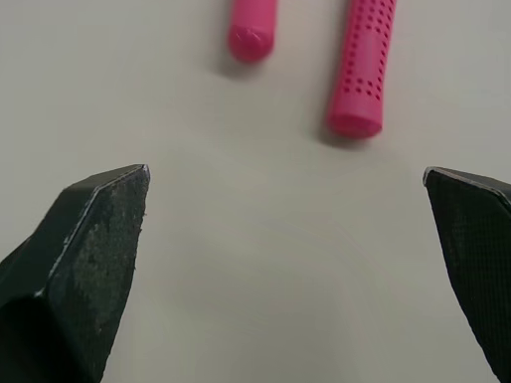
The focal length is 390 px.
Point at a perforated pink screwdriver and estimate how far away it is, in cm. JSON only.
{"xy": [355, 117], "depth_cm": 15.0}
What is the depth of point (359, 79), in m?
0.15
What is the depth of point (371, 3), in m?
0.17
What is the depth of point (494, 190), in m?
0.07
